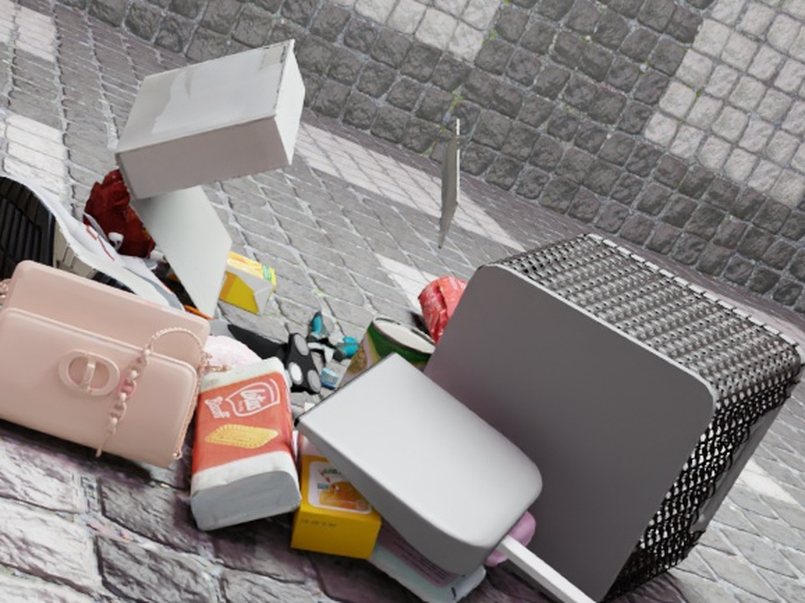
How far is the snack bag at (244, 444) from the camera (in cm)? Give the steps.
Edges: (237, 369), (249, 522)
True span ~ 11.9 cm
Apparent span = sqrt((249 - 237)**2 + (522 - 369)**2) = 153 px
Focal length ~ 1280 px
Distance from the camera = focal length * true span / apparent span = 1280 * 11.9 / 153 = 99.6 cm
